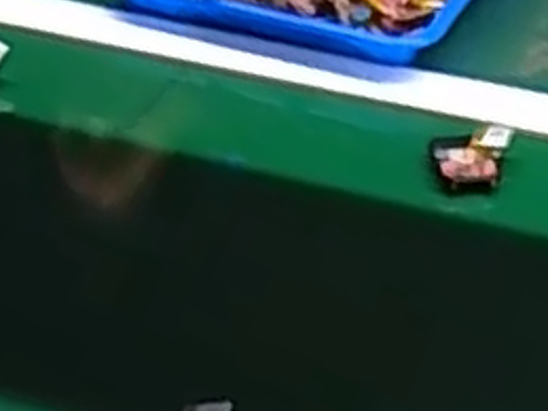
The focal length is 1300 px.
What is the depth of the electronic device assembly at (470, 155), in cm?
74.5
